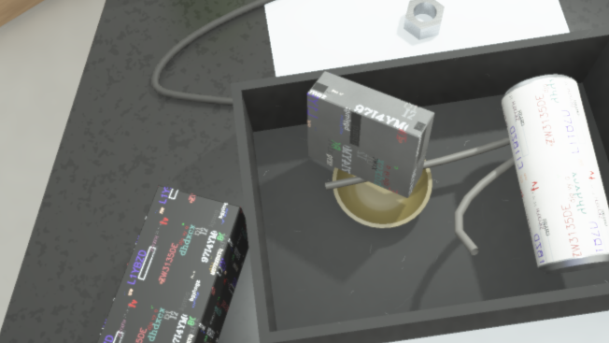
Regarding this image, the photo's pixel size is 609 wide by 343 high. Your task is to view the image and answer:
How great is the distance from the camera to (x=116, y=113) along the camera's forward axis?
0.604 meters

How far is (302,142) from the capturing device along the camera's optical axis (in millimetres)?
579

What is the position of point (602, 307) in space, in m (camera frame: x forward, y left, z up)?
(0.491, -0.216, -0.098)

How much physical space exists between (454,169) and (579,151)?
0.118 m

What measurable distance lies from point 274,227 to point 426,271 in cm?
12.6

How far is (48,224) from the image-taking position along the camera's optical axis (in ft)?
1.857

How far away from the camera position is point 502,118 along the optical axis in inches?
22.71

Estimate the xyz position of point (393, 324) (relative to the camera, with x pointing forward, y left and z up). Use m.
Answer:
(0.443, -0.059, -0.101)

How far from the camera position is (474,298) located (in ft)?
1.701

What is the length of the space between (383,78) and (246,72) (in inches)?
5.55

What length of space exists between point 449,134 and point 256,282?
0.724 ft

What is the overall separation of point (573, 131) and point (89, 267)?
1.261 ft

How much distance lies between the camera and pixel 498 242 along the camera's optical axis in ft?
1.754

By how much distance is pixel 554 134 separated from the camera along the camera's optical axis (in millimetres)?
465

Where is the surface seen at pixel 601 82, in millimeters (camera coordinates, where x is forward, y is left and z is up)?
(549, -239, 71)

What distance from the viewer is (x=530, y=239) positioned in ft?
1.753

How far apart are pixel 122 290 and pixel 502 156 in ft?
1.049

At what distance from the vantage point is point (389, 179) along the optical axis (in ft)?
1.673
